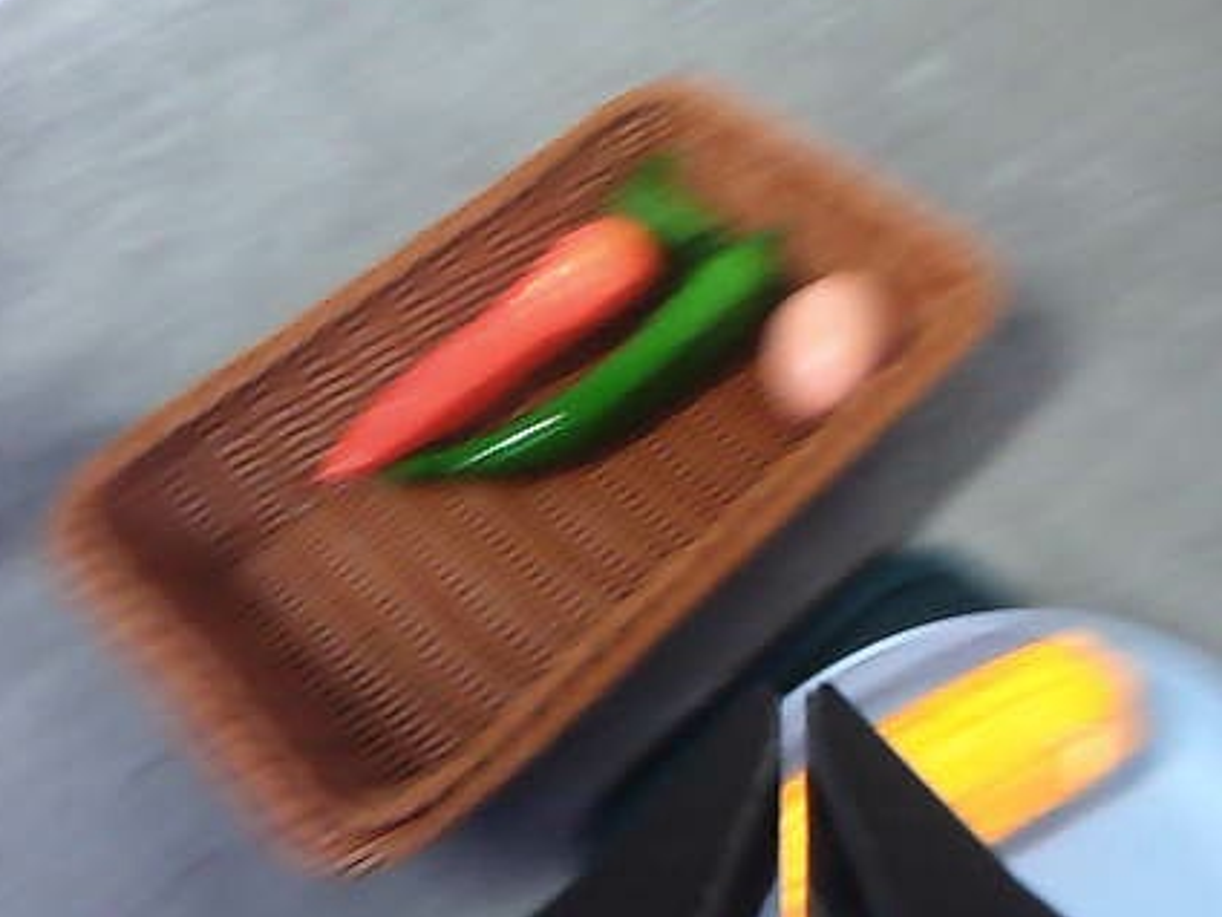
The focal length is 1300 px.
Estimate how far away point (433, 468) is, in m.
0.471
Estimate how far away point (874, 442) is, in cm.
49.3
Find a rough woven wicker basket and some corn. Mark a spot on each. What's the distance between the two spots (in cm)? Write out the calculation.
Rough woven wicker basket: pixel (370, 647), depth ≈ 44.5 cm
Corn: pixel (1041, 719), depth ≈ 36.7 cm
Difference across the image ≈ 21.4 cm
Depth difference = 44.5 - 36.7 = 7.8 cm
Total distance = √(difference across the image² + depth difference²) = √(21.4² + 7.8²) = 22.8 cm
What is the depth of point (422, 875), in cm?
40.6
